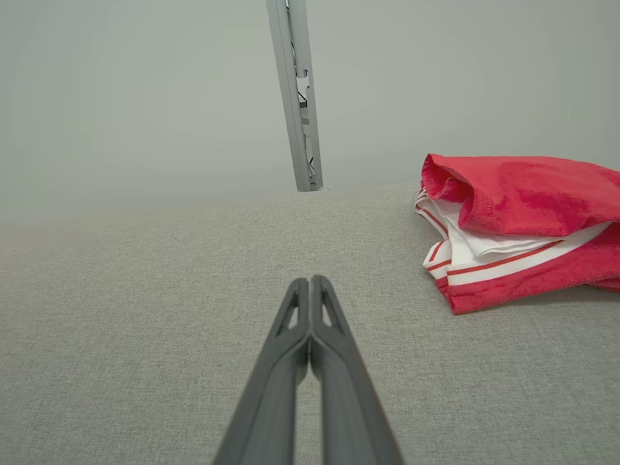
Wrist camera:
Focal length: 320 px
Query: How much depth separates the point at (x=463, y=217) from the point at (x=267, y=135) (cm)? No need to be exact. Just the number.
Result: 47
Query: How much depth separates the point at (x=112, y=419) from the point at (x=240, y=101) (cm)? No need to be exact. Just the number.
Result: 51
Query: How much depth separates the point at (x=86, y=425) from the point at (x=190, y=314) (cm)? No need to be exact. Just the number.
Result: 7
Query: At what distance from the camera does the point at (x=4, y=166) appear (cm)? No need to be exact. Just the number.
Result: 82
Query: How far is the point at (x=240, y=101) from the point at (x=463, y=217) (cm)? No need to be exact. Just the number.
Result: 59
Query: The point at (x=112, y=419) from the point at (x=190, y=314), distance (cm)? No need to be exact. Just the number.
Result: 10
